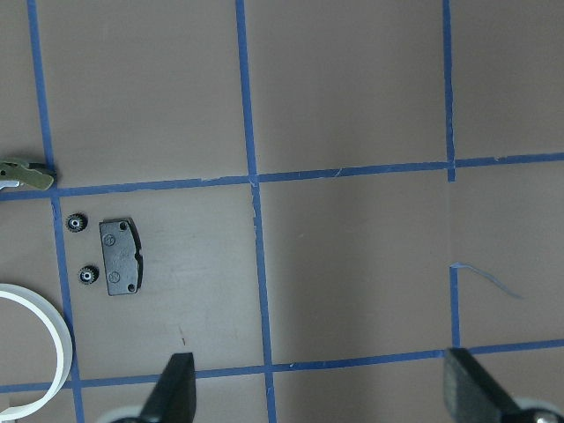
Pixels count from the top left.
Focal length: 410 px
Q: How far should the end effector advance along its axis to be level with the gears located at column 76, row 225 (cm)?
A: ~33.1 cm
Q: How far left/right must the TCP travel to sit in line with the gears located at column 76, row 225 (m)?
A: 0.262 m left
